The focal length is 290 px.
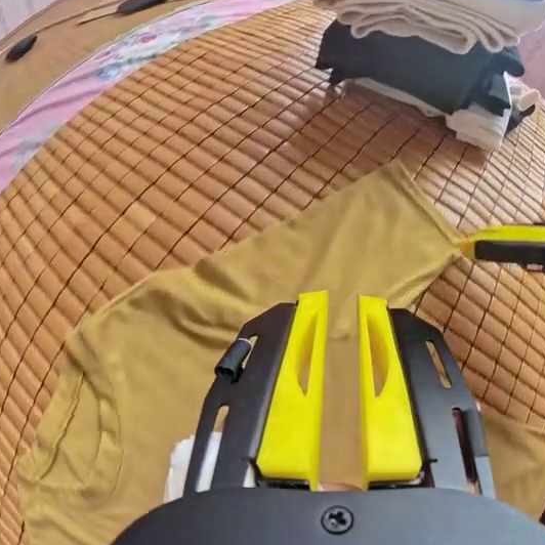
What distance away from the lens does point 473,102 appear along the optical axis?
1.130 ft

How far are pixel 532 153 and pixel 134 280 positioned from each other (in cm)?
73.6

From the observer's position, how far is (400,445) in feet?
0.18

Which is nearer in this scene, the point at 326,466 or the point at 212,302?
the point at 326,466

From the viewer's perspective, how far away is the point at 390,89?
0.40m

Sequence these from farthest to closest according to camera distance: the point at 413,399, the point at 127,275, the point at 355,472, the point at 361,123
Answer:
1. the point at 361,123
2. the point at 127,275
3. the point at 355,472
4. the point at 413,399

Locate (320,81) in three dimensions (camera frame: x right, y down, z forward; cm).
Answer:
(6.4, -32.9, 43.4)

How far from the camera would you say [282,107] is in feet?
1.34

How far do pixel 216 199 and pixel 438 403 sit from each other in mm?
332

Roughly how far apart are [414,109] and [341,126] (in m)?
0.16

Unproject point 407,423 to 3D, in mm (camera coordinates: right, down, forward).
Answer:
(33, 39, 61)

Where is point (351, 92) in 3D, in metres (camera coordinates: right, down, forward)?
(0.118, -0.309, 0.427)

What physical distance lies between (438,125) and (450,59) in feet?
0.47

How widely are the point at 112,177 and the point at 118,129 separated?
9.6 cm

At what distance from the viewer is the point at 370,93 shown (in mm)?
428

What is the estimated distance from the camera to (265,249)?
329mm

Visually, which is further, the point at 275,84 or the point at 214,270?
the point at 275,84

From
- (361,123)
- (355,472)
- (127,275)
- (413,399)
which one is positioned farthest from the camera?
(361,123)

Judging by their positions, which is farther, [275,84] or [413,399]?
[275,84]

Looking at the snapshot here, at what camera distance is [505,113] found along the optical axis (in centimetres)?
32.4

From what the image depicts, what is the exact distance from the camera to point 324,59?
15.09 inches

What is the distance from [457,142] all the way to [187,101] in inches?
17.60

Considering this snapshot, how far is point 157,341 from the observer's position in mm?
294
